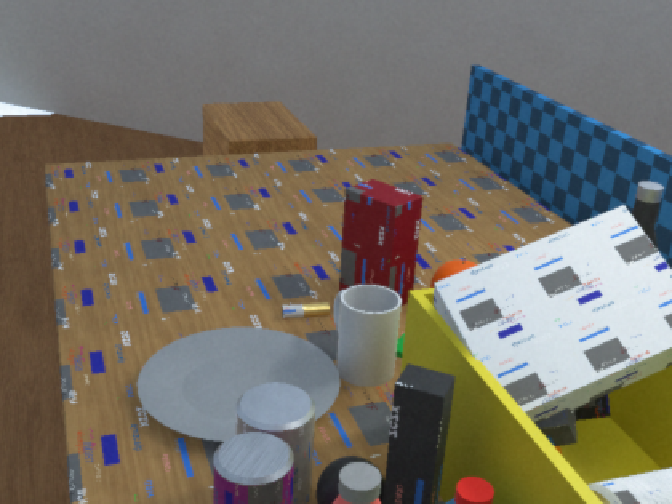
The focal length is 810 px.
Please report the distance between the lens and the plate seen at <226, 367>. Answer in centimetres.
99.1
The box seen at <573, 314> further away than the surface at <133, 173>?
nope
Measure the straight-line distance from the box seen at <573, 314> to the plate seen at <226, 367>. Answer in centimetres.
44.1
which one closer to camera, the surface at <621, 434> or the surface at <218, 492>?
surface at <218, 492>
